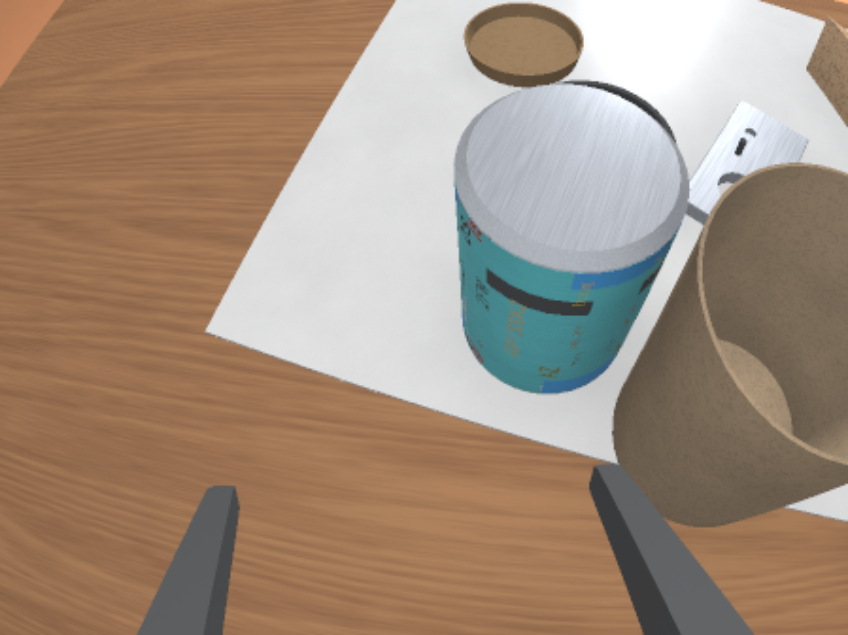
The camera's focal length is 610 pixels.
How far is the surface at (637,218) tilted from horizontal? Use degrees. 0°.
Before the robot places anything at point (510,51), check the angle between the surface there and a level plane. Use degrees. 0°.
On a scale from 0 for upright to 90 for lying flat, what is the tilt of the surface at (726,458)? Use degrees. 1°.
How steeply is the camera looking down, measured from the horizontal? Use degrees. 64°.
